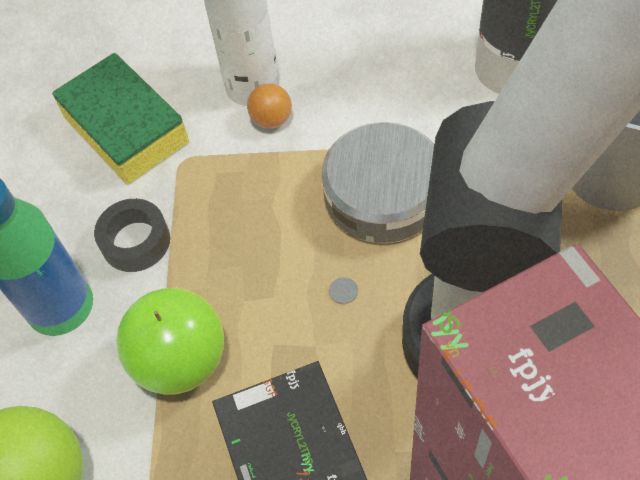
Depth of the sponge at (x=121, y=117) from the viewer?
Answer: 25.2 inches
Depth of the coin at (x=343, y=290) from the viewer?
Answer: 23.0 inches
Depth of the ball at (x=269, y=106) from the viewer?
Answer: 25.1 inches
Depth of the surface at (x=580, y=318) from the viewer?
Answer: 9.9 inches
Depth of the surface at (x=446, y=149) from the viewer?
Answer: 16.1 inches
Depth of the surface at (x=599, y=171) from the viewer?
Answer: 22.7 inches
